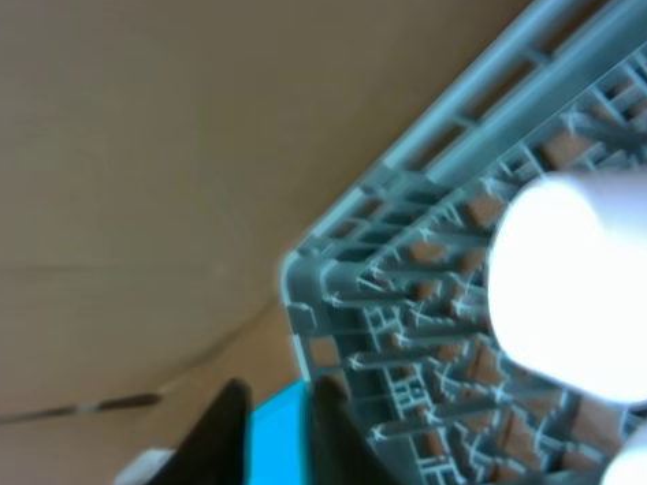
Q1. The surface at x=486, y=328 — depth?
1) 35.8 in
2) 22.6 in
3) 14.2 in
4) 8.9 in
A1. 3

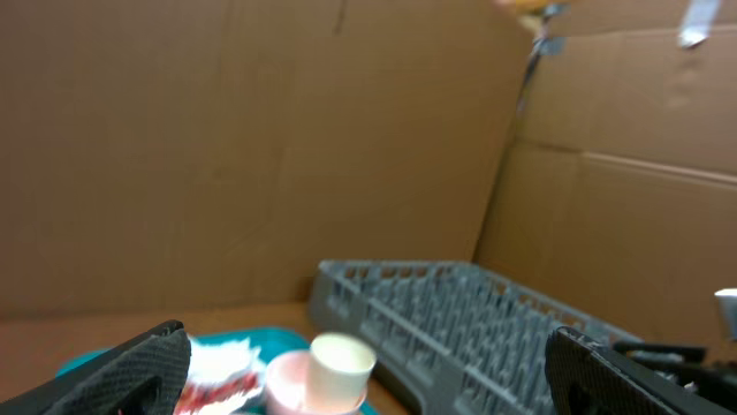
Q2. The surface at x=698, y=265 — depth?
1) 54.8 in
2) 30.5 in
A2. 2

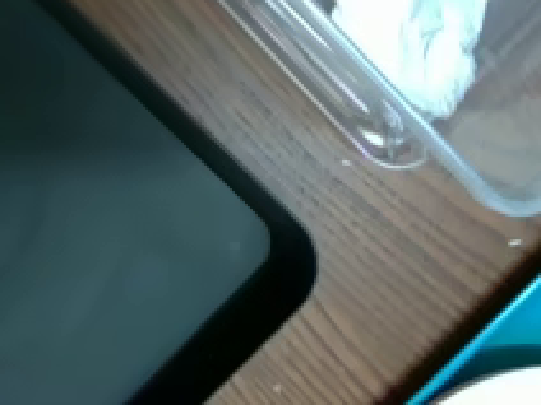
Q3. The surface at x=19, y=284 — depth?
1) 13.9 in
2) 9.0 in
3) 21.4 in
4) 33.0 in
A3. 1

